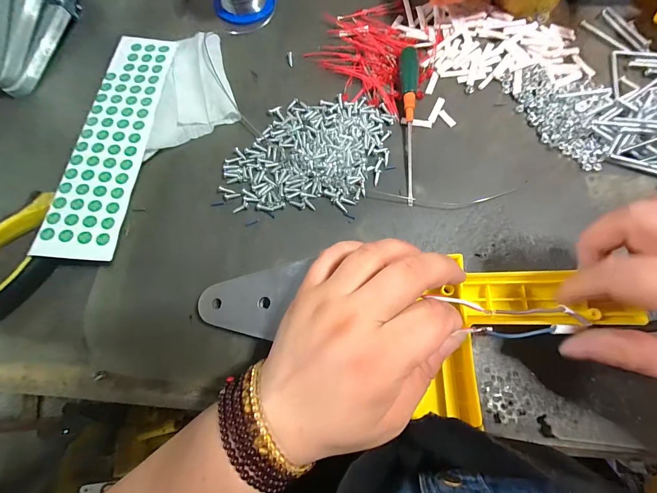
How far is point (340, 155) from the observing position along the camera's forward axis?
26.0 cm

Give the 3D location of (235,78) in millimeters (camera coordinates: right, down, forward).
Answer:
(-88, -159, 294)

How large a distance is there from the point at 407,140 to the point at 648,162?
0.196 metres

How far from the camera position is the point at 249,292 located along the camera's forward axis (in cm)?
22.2

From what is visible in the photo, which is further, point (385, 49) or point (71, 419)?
point (71, 419)

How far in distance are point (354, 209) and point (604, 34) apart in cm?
30.4

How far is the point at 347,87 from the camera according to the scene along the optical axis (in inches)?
11.32

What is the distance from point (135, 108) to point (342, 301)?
0.844ft

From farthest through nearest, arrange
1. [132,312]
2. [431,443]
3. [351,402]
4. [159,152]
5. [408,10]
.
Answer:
[408,10], [159,152], [132,312], [431,443], [351,402]

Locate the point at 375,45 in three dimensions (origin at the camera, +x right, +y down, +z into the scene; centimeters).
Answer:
(4.5, -19.1, 29.6)

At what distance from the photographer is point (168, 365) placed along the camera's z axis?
22.7 cm

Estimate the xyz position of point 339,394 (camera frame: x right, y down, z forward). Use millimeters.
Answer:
(5, 69, 145)

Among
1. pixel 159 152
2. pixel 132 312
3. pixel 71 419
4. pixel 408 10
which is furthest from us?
pixel 71 419

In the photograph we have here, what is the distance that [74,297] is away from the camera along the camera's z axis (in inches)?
9.38

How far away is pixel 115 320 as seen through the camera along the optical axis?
0.771 ft

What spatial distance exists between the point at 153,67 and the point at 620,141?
0.415 m

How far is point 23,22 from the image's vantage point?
0.949 feet

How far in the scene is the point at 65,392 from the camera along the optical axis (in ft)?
0.741

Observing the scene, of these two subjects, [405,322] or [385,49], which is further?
[385,49]

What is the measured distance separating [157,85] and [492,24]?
32.2 cm

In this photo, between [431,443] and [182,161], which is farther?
[182,161]

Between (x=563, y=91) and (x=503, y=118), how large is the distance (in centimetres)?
5.5

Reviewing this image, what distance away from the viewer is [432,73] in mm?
290
